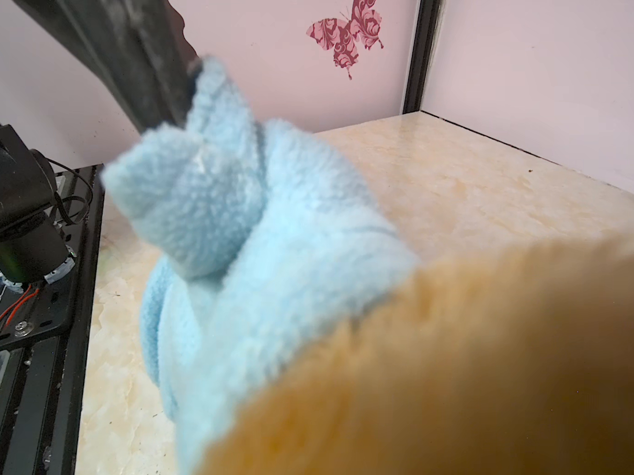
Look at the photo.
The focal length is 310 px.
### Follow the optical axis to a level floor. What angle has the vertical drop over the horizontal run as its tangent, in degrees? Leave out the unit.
36

